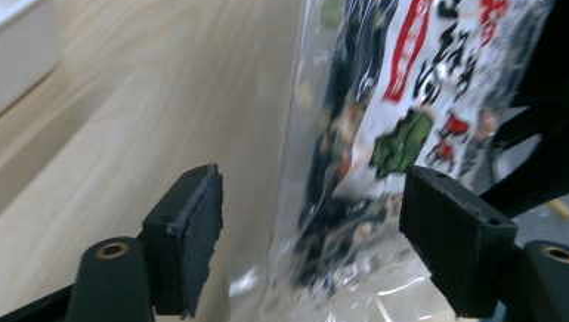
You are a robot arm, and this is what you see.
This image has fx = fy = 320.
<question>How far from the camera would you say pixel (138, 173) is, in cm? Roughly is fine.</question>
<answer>16 cm</answer>
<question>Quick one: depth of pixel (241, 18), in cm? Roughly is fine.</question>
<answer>24 cm</answer>
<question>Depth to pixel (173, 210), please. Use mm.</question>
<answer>75 mm</answer>
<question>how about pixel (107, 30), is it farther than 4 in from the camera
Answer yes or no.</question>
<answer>yes</answer>
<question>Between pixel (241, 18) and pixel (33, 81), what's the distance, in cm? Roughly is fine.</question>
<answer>14 cm</answer>
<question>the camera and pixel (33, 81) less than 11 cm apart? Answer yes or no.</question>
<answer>no</answer>
